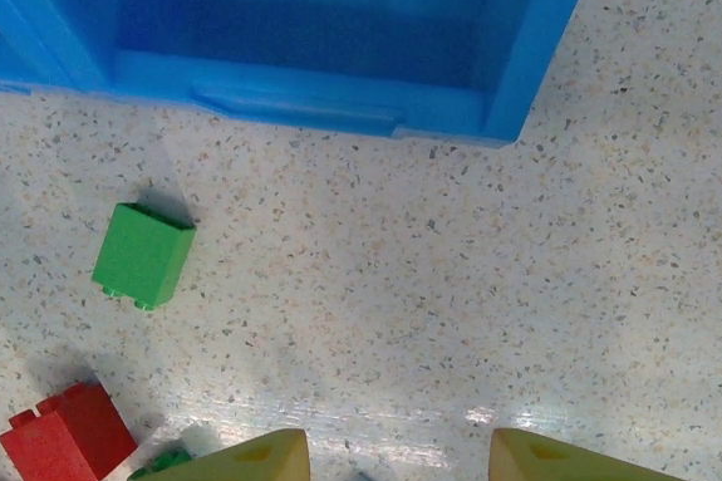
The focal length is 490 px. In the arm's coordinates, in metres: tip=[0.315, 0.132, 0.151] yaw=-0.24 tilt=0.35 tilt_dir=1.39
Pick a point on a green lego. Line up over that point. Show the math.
Green lego: at (145, 248)
Where the gripper would land: (403, 312)
Gap right in the image ≈ -0.113 m
Gap up in the image ≈ 0.034 m
Image right, in the arm's axes = (cos(yaw), sin(yaw)) = (cos(-0.24), sin(-0.24)) = (0.971, -0.238)
Image up, in the arm's axes = (-sin(yaw), cos(yaw)) = (0.238, 0.971)
Move = gap right · image right + gap up · image up = -0.113 · (0.971, -0.238) + 0.034 · (0.238, 0.971) = (-0.102, 0.060) m
Goal = tip + move = (0.315, 0.132) + (-0.102, 0.060) = (0.213, 0.192) m
Length of the move = √((-0.102)² + 0.060²) = 0.118 m
Lined up before moving (within 0.02 m)? 0.118 ≥ 0.02, so no
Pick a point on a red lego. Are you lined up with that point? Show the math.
Red lego: at (64, 448)
Where the gripper would land: (403, 312)
Gap right in the image ≈ -0.150 m
Gap up in the image ≈ -0.054 m
Image right, in the arm's axes = (cos(yaw), sin(yaw)) = (cos(-0.24), sin(-0.24)) = (0.971, -0.238)
Image up, in the arm's axes = (-sin(yaw), cos(yaw)) = (0.238, 0.971)
Move = gap right · image right + gap up · image up = -0.150 · (0.971, -0.238) + (-0.054) · (0.238, 0.971) = (-0.159, -0.017) m
Goal = tip + move = (0.315, 0.132) + (-0.159, -0.017) = (0.156, 0.115) m
Length of the move = √((-0.159)² + (-0.017)²) = 0.160 m
Lined up (within 0.02 m)? 0.160 ≥ 0.02, so no
